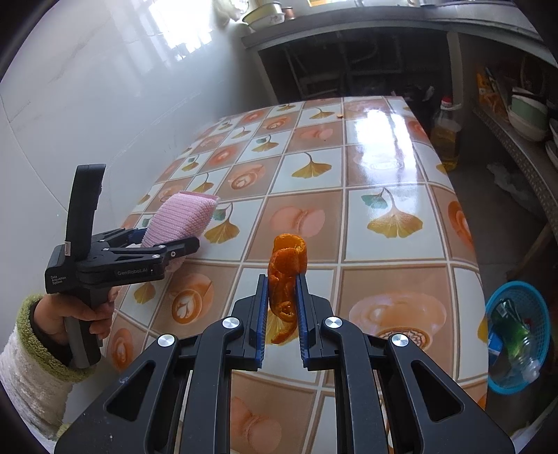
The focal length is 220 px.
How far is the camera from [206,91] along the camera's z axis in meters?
0.624

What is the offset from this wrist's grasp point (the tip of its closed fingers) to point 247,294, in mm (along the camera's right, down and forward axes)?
(-35, 19, 56)

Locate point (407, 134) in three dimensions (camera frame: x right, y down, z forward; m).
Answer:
(0.184, -0.149, 0.267)

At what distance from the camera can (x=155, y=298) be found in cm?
21.9

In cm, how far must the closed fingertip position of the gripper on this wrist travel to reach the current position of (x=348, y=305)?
5.5

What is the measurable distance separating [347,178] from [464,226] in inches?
5.64

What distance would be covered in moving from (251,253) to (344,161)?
6.49 inches

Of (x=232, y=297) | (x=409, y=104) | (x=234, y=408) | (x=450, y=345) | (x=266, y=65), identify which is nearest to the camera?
(x=450, y=345)

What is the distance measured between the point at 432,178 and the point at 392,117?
0.179 meters

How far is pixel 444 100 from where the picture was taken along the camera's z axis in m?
0.570

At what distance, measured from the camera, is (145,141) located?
452mm

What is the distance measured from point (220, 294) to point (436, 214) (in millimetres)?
223

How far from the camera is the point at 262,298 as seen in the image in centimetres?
10.0

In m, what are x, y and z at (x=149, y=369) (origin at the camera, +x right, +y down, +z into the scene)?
(-0.046, 0.046, 0.051)

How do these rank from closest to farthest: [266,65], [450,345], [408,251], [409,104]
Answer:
[450,345] → [408,251] → [409,104] → [266,65]

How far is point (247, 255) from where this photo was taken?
0.216 metres

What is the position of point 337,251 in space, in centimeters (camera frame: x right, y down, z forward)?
(4.5, 1.6, 18.6)

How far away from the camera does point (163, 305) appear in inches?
8.24

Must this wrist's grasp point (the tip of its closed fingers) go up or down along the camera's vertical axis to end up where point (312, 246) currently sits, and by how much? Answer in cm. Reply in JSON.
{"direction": "up", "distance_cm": 2.3}

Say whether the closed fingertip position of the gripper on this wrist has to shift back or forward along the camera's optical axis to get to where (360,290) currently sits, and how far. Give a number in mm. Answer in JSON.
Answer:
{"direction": "forward", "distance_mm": 29}

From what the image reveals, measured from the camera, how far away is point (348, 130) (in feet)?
1.036

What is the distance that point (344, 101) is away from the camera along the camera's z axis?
408mm

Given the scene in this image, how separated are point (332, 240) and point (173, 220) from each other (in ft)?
0.565

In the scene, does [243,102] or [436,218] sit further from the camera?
[243,102]

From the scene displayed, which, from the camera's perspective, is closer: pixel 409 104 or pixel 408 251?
pixel 408 251

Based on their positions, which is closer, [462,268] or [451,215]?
[462,268]

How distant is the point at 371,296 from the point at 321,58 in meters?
1.436
